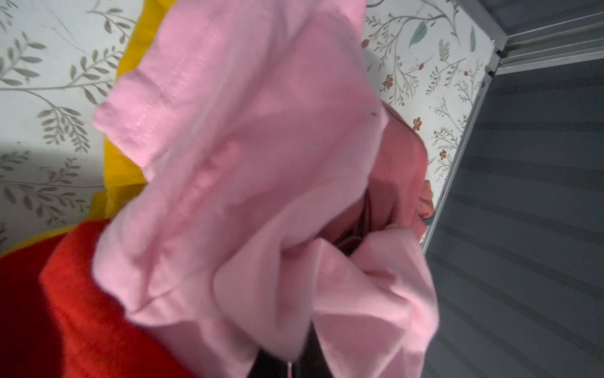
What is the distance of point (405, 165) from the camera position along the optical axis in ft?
0.517

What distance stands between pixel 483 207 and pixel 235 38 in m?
0.438

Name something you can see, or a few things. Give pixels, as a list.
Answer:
- cloth [244,164]

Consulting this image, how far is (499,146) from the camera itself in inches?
13.61

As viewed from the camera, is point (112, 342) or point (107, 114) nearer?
point (112, 342)

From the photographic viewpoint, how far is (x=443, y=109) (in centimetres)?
28.4

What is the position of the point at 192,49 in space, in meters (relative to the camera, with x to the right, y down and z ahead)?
(-0.045, -0.058, 0.098)

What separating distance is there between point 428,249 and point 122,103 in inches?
19.43

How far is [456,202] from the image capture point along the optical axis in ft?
1.266

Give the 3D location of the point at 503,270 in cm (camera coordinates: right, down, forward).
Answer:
(31.5, 12.0, 31.4)

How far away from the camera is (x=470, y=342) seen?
33.1cm

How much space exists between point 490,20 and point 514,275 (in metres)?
0.342

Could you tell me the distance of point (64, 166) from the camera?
14.9cm

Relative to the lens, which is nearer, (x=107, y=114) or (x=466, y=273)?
(x=107, y=114)

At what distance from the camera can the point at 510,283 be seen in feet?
1.000

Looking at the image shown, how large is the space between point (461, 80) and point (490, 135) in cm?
14.2

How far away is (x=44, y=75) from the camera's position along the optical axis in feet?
0.442
